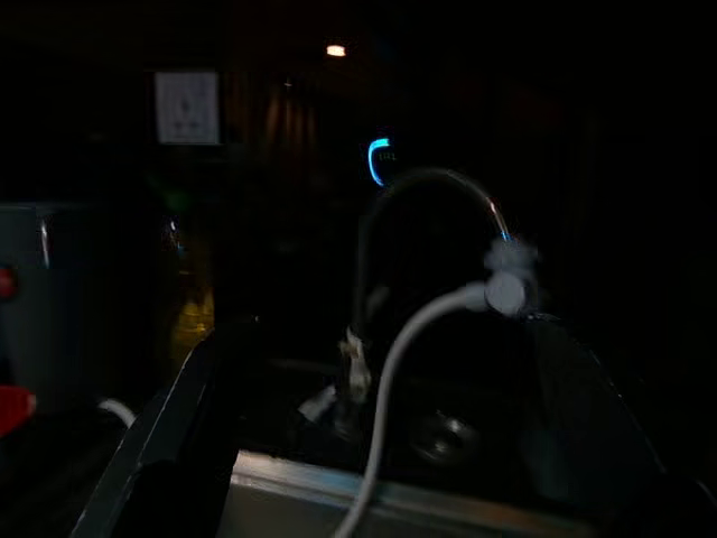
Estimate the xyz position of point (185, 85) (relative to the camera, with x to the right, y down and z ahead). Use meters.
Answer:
(-0.204, -0.207, 0.533)

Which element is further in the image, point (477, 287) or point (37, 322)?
point (37, 322)

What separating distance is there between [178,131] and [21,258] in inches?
8.61

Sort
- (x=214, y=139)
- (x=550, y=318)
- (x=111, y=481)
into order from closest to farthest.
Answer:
(x=111, y=481) < (x=550, y=318) < (x=214, y=139)

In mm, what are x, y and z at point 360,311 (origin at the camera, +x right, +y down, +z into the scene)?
(3, 54, 476)

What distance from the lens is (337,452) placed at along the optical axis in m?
0.487

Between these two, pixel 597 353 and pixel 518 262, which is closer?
pixel 597 353

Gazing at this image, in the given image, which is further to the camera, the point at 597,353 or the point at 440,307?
the point at 440,307

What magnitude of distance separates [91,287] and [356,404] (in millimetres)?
327

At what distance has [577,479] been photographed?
81 millimetres

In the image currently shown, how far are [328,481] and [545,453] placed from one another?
0.219 meters

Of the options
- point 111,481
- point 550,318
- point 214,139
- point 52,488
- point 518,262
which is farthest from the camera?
point 214,139

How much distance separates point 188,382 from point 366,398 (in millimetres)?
410

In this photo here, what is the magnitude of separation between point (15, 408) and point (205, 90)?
0.389 meters

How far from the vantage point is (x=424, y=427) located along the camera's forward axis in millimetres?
506

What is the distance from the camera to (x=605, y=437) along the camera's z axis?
7.4 cm

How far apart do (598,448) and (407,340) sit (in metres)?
0.315

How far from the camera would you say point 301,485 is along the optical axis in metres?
0.468

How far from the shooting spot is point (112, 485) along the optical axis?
0.202ft

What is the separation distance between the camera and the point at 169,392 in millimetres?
75

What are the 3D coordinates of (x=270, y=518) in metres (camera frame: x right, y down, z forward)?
(-0.091, 0.271, 0.468)

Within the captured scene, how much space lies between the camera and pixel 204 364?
8.2 centimetres

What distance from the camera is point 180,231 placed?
500 mm
